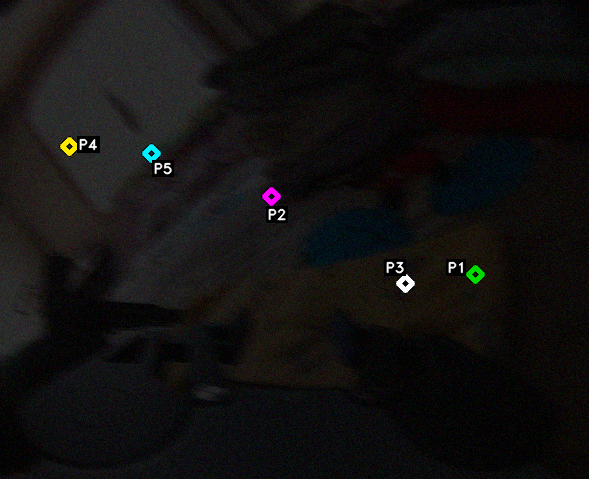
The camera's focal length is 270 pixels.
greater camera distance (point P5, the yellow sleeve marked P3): point P5
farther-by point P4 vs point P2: 108.6 cm
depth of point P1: 10.7 cm
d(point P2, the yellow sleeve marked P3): 28.0 cm
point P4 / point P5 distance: 81.1 cm
